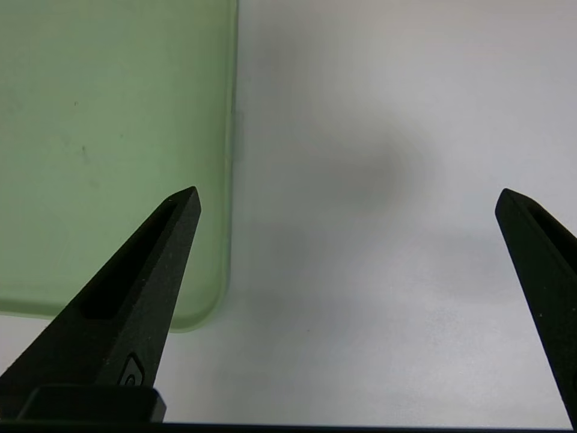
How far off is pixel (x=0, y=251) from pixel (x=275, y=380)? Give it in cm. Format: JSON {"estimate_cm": 21.6}
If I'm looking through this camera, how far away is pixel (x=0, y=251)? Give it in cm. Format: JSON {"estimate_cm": 28.9}
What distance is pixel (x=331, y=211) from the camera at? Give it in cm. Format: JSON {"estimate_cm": 24.4}
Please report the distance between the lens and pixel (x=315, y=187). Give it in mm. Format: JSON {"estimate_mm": 247}
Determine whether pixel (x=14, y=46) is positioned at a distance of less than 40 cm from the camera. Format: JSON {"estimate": true}
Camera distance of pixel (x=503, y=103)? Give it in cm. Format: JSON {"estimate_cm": 22.5}
